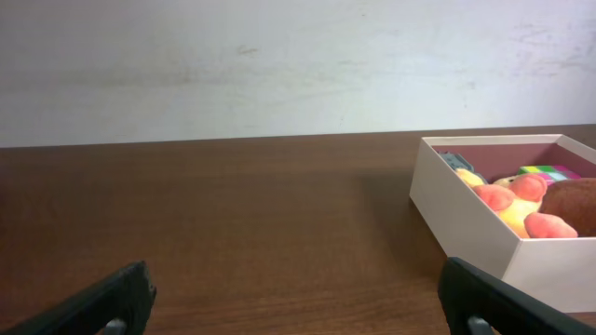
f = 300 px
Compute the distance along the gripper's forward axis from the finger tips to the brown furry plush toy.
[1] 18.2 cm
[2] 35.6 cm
1
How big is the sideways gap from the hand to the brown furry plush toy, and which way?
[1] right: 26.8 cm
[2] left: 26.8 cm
1
